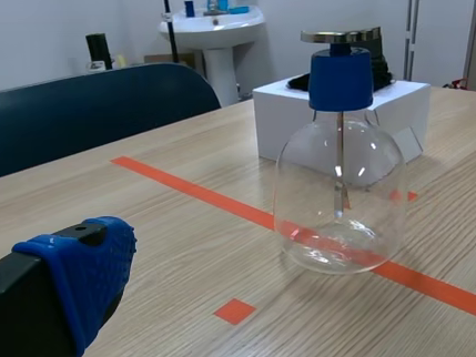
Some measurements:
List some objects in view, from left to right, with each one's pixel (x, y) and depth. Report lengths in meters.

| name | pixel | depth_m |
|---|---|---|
| white sink | [216, 36] | 2.189 |
| clear glass bottle | [341, 197] | 0.261 |
| white box | [401, 109] | 0.428 |

